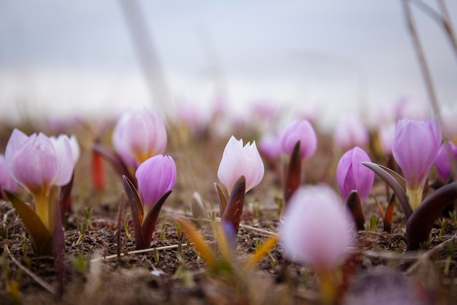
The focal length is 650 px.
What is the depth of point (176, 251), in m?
0.344
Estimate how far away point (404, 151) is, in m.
0.337
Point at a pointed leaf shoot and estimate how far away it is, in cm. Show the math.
Position in the image: (135, 211)
Edge pixels: (125, 175), (142, 248)
Size in pixels = √((142 − 125)² + (248 − 175)²) = 75 px
Actual size ≈ 3.9 cm
Depth = focal length × actual size / size in pixels = 650 × 3.9 / 75 = 33.8 cm
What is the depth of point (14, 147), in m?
0.323
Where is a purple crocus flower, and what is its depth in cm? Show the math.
Position in the image: (416, 153)
Edge pixels: (413, 209), (418, 120)
Size in pixels = √((418 − 413)² + (209 − 120)²) = 89 px
Actual size ≈ 4.6 cm
Depth = focal length × actual size / size in pixels = 650 × 4.6 / 89 = 33.6 cm
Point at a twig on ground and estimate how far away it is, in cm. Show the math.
Position in the image: (138, 251)
Edge pixels: (90, 260), (187, 244)
Size in pixels = √((187 − 90)² + (260 − 244)²) = 98 px
Actual size ≈ 4.9 cm
Depth = focal length × actual size / size in pixels = 650 × 4.9 / 98 = 32.5 cm
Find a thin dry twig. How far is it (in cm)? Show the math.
Position in the image: (219, 220)
Edge pixels: (162, 208), (276, 233)
Size in pixels = √((276 − 162)² + (233 − 208)²) = 117 px
Actual size ≈ 6.3 cm
Depth = focal length × actual size / size in pixels = 650 × 6.3 / 117 = 35.0 cm
